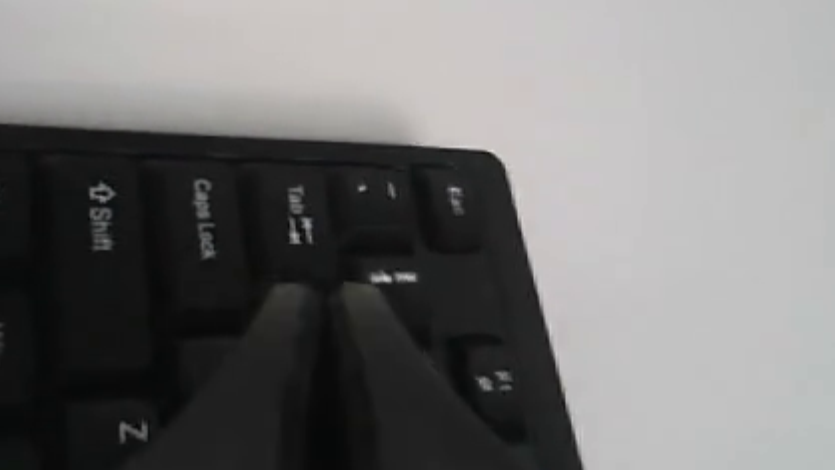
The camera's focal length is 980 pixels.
What is the projected distance from the fingertips to the key located at 92,193 along the approach direction? Round it. Answer in a sentence.
The fingertips would draw even with the key located at 92,193 after a forward move of 2 in.
Does the TCP fall short of the keyboard located at 6,301 after 0.9 in along its heading? True or false?
true
Is it a move to the right to line the TCP up with the keyboard located at 6,301? True or false?
false
